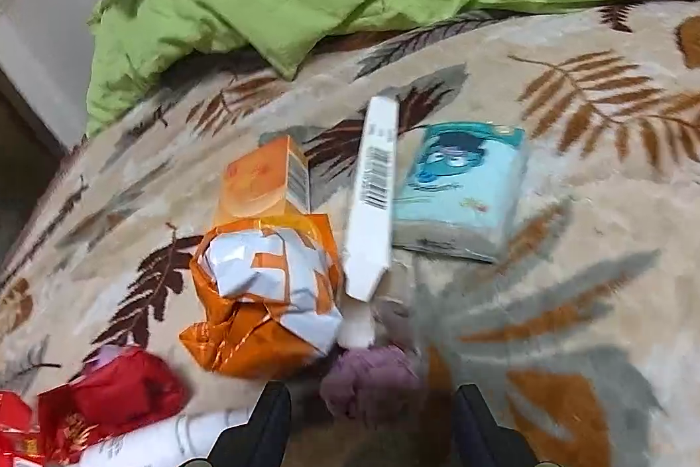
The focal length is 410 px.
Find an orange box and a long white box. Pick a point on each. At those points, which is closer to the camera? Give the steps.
Orange box: pixel (263, 178), depth ≈ 21.4 cm
Long white box: pixel (372, 198), depth ≈ 13.5 cm
Depths: 13.5 < 21.4
Answer: long white box
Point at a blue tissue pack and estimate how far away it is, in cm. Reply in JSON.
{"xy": [462, 188], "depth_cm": 16.2}
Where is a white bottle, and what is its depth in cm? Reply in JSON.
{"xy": [157, 451], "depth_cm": 13.6}
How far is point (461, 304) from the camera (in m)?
0.159
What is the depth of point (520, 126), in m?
0.209
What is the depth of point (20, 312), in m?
0.311
